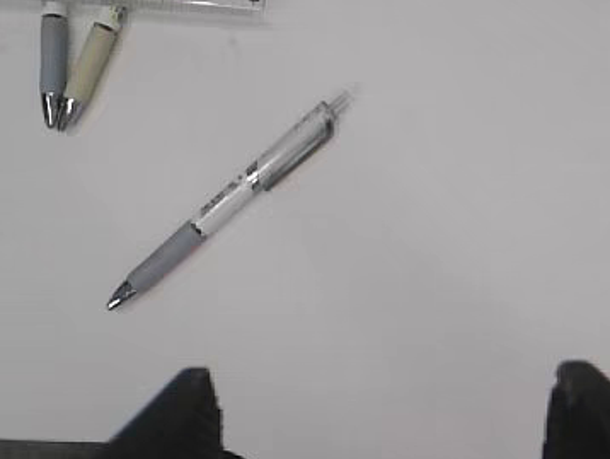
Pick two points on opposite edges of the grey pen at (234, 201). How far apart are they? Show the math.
True span ≈ 14.9 cm
Edges: (112, 310), (350, 98)
Apparent span = sqrt((350 - 112)^2 + (310 - 98)^2) = 319 px
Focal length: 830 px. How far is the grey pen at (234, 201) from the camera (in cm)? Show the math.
Distance from the camera = focal length * true span / apparent span = 830 * 14.9 / 319 = 38.8 cm
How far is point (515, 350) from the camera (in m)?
0.38
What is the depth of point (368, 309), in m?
0.38
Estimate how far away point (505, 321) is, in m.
0.38
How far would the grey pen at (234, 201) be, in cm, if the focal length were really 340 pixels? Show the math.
Distance from the camera = focal length * true span / apparent span = 340 * 14.9 / 319 = 15.9 cm
